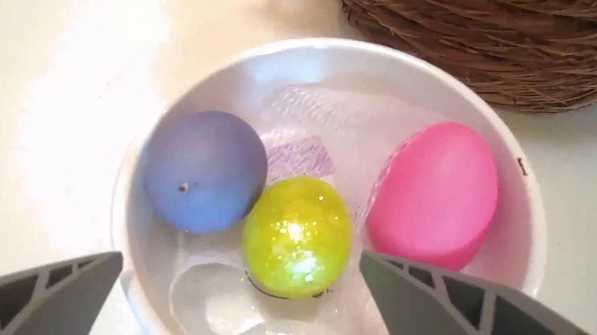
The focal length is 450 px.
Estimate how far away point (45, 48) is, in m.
0.28
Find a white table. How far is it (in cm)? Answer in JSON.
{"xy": [8, 87], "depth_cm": 25.8}
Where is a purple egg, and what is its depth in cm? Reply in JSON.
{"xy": [203, 179], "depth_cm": 14.0}
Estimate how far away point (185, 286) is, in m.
0.14
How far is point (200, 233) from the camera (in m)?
0.14
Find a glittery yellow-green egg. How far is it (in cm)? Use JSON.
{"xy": [295, 238], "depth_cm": 13.2}
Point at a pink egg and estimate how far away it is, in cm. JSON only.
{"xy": [432, 194], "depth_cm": 13.7}
